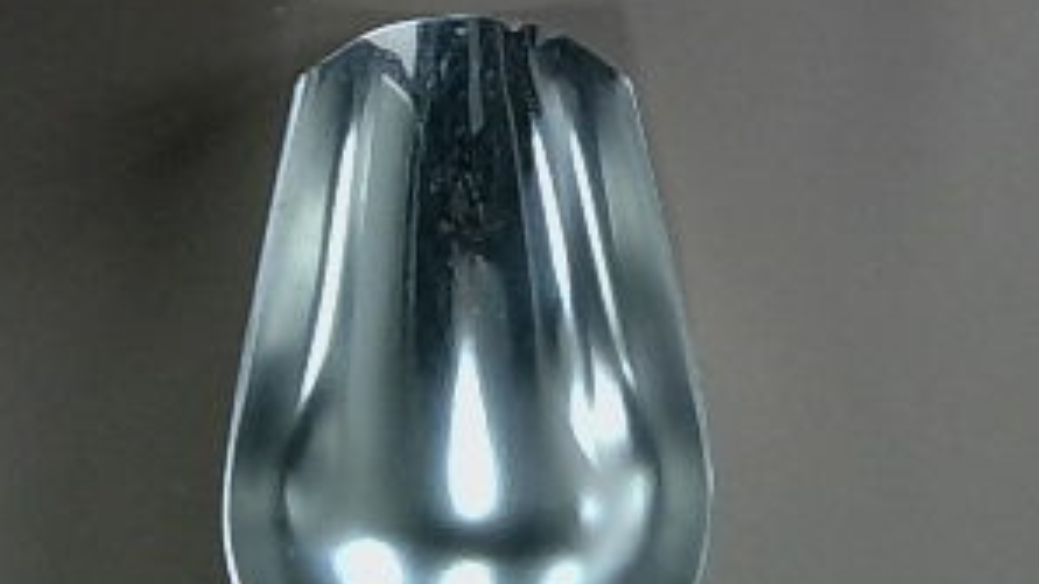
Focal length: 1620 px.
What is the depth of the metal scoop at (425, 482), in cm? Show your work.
Physical size: about 9.7 cm
Opposite edges: (228, 457), (706, 520)
Size in the image = sqrt((706 - 228)^2 + (520 - 457)^2) = 482 px
Distance from the camera = focal length * physical size / size in the image = 1620 * 9.7 / 482 = 32.6 cm
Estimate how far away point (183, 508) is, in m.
0.359
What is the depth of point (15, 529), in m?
0.358
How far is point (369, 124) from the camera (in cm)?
33.5
